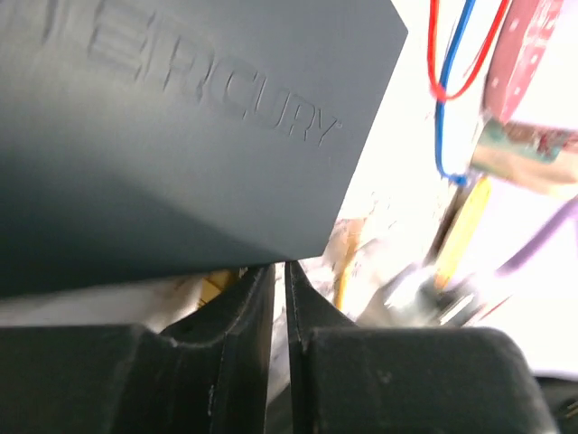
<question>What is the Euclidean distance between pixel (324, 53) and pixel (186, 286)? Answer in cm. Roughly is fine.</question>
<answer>9 centimetres</answer>
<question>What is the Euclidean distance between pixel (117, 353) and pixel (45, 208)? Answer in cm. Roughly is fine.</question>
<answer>4 centimetres</answer>
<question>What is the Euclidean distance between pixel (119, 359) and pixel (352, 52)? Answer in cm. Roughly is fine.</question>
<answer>11 centimetres</answer>
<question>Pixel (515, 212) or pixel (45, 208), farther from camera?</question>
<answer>pixel (515, 212)</answer>
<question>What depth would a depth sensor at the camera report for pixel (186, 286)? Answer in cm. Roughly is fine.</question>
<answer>13 centimetres</answer>
